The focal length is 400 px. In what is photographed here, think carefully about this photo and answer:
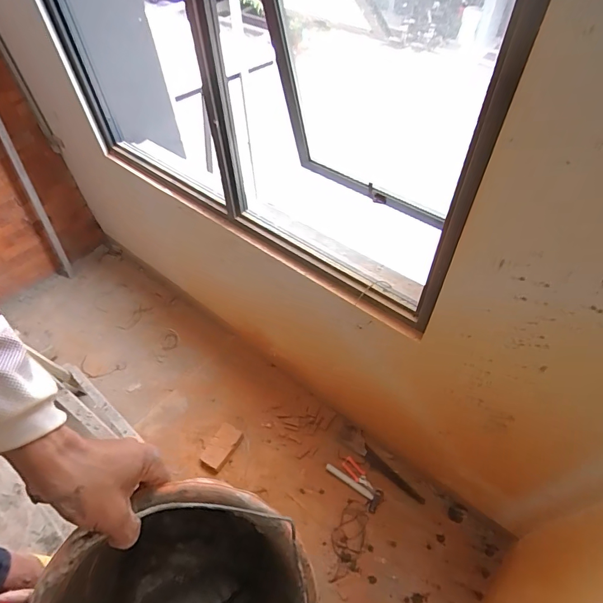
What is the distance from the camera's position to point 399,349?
4.087 feet

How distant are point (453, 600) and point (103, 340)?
6.436 feet

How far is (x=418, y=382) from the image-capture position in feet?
4.307

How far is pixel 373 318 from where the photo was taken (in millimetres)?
1229

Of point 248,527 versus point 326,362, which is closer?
point 248,527

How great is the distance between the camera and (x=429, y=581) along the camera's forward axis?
1.489 metres

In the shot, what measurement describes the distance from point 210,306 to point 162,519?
1.750 m

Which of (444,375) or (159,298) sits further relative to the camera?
(159,298)

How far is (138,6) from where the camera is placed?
1.560 m

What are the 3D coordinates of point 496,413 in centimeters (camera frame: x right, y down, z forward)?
(54.8, 31.5, 113.8)

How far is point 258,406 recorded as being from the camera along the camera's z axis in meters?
1.934

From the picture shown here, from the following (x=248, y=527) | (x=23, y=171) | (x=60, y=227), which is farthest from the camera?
(x=60, y=227)

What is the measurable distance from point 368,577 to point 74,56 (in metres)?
2.206

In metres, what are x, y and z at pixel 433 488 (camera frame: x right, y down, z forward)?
(0.540, 0.765, 1.660)

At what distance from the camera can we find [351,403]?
5.986ft

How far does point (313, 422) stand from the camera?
6.142ft

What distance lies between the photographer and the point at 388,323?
1.204m

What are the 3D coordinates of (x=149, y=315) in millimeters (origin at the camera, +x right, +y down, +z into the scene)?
(-855, 80, 2269)

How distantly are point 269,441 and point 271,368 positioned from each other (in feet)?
1.157

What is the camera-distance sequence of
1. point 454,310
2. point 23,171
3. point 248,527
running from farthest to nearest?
point 23,171 → point 454,310 → point 248,527

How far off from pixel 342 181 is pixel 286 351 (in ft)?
2.786

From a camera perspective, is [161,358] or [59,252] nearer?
[161,358]

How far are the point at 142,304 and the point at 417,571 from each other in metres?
1.854
